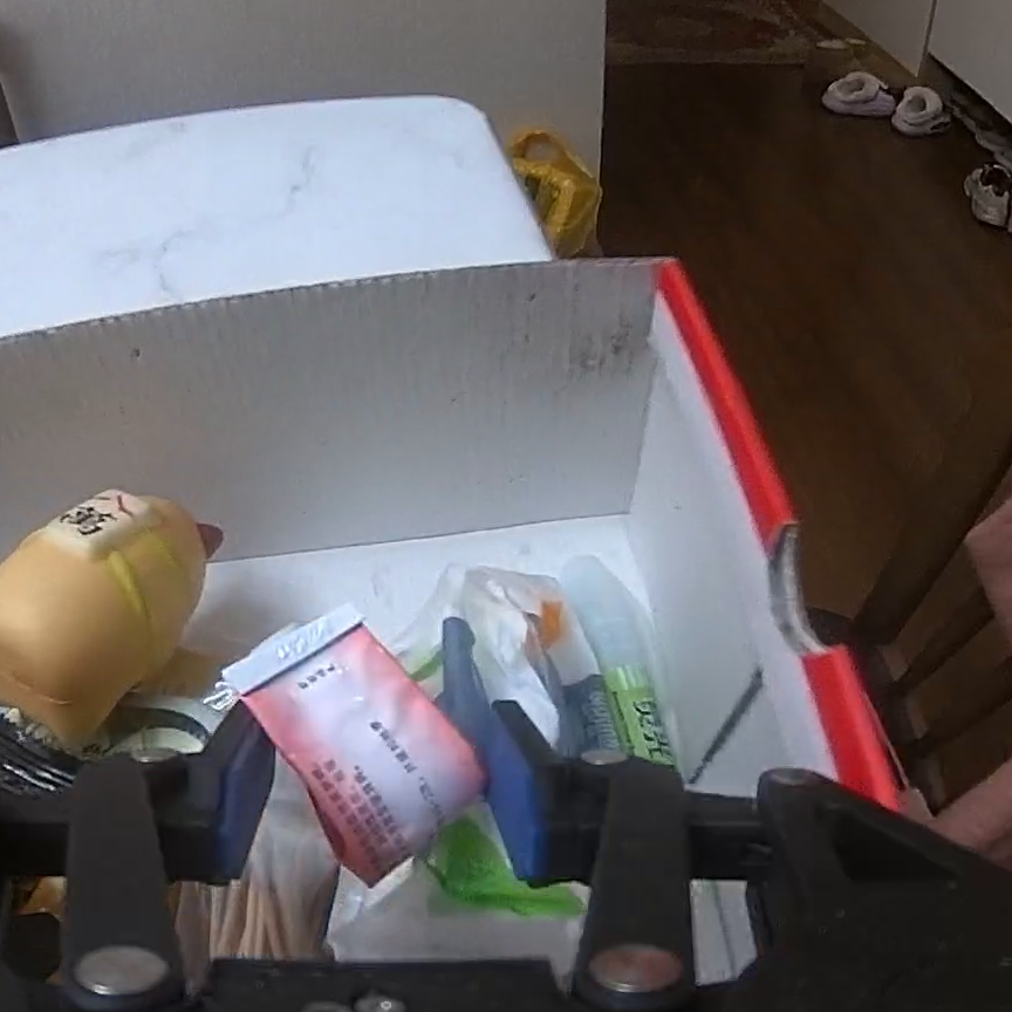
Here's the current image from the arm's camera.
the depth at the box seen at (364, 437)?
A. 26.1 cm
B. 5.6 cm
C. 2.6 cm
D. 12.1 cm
A.
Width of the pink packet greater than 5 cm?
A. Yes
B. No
B.
